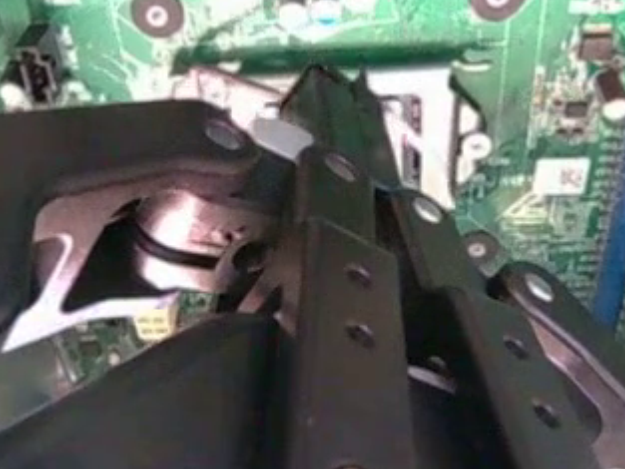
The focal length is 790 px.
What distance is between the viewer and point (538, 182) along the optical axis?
207 mm

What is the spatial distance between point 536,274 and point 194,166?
57 millimetres

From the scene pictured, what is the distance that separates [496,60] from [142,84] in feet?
0.277

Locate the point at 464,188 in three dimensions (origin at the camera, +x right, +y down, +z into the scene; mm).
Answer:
(39, -12, 208)

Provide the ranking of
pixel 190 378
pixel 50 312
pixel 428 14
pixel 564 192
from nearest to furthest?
pixel 190 378
pixel 50 312
pixel 428 14
pixel 564 192

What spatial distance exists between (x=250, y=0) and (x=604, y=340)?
10.4cm

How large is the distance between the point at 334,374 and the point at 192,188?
39 millimetres

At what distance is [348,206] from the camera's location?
0.365 ft

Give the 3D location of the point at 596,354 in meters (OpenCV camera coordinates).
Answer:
(0.039, 0.016, 0.111)

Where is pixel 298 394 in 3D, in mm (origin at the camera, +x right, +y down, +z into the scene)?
(-1, 14, 72)

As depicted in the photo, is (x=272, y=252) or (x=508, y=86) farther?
(x=508, y=86)

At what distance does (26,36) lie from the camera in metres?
0.172

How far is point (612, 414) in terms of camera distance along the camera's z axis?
10.7 centimetres

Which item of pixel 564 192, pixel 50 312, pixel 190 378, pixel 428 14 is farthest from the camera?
pixel 564 192

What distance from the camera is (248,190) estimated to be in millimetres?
112

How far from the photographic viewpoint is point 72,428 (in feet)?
0.218

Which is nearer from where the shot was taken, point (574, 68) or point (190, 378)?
point (190, 378)

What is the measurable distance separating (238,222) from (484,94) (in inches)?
3.92

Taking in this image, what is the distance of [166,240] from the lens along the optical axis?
4.36 inches

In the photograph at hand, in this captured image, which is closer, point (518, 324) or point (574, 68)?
point (518, 324)

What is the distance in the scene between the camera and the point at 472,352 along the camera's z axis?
92mm

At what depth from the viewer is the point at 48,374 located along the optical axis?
9.89 inches

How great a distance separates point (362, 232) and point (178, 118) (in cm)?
3.0
